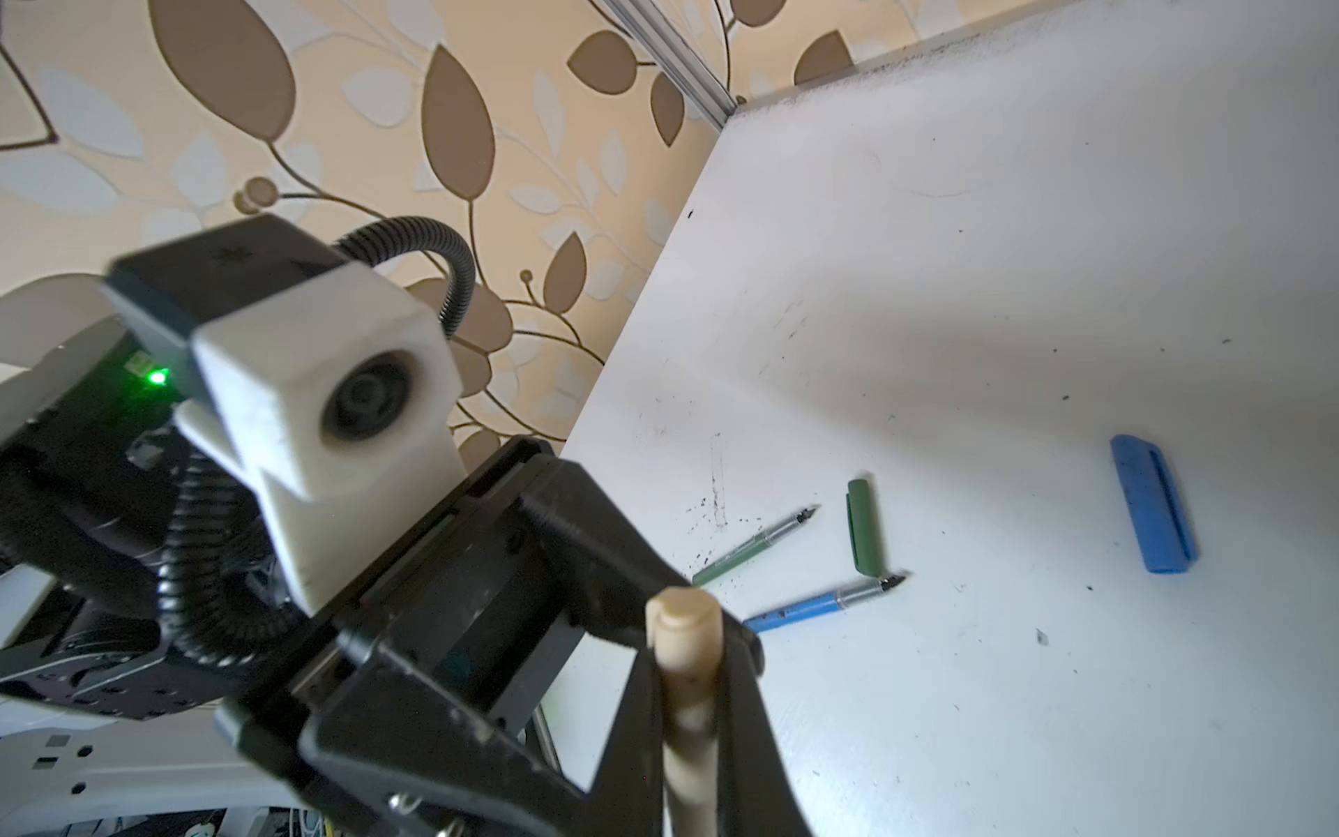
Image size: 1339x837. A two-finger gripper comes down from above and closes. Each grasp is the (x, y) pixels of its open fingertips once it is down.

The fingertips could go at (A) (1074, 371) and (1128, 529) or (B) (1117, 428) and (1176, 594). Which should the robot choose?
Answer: B

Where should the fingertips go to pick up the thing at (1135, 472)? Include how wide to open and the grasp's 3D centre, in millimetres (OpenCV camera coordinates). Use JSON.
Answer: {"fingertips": [[1124, 418], [1184, 604]], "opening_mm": 80, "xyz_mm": [209, 41, 211]}

